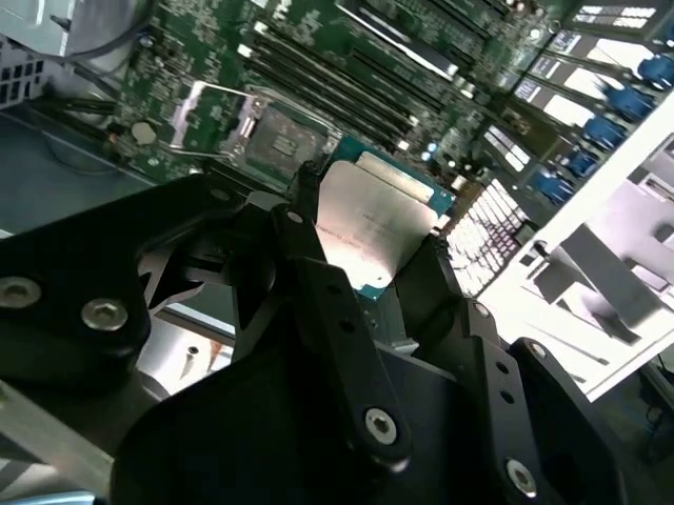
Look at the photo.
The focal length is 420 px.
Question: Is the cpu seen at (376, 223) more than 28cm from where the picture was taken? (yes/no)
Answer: no

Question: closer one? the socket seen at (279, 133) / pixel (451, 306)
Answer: pixel (451, 306)

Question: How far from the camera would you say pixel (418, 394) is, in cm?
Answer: 8.1cm

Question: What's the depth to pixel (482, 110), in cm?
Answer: 35.3cm

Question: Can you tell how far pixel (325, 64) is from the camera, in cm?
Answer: 33.7cm

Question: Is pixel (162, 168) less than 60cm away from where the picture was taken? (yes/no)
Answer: yes

